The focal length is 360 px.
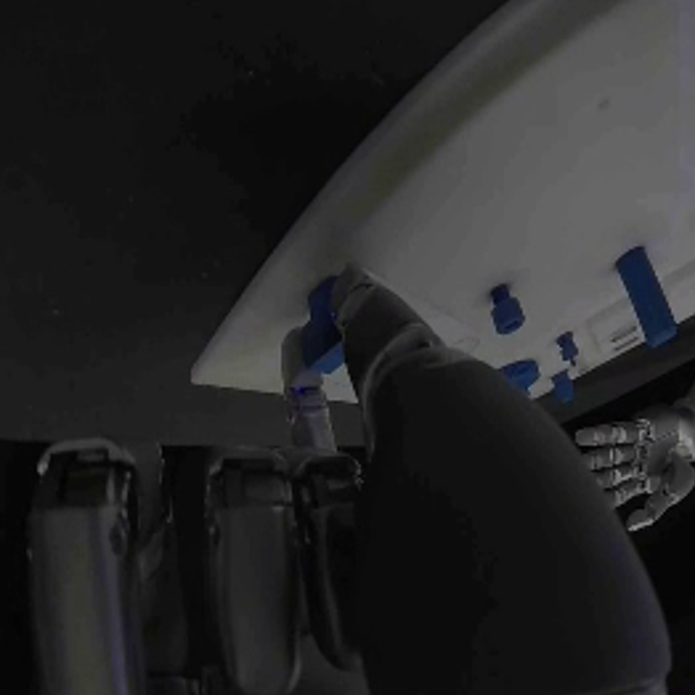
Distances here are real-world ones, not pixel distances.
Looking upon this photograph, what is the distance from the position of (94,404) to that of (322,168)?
0.175 metres

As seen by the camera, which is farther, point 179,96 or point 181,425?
point 181,425

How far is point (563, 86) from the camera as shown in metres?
0.071

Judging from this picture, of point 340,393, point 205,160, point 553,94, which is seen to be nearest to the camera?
point 553,94

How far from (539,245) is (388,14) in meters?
0.088

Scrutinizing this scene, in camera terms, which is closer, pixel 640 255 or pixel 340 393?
pixel 640 255

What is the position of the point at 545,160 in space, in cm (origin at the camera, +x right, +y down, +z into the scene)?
(5.7, -4.6, 9.1)

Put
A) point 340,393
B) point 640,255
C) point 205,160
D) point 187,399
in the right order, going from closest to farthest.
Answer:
point 205,160
point 640,255
point 187,399
point 340,393

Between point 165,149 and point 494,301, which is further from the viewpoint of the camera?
point 494,301

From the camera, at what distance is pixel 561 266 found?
0.139m

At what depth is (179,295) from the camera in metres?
0.139

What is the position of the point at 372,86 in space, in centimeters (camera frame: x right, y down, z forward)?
(0.6, -5.9, 9.1)

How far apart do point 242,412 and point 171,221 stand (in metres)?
0.149

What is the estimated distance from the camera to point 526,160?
0.091 metres

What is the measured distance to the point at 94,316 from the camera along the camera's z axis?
13.3 centimetres

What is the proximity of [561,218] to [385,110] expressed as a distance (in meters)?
0.070

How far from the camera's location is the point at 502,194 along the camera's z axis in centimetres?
10.1

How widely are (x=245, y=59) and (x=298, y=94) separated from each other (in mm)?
16

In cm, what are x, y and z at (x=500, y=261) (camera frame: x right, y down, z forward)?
(5.9, -2.8, 13.0)

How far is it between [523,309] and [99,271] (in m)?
0.190

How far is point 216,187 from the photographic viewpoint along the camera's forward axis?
0.349ft

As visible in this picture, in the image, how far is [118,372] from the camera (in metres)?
0.167

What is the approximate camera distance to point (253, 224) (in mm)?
122
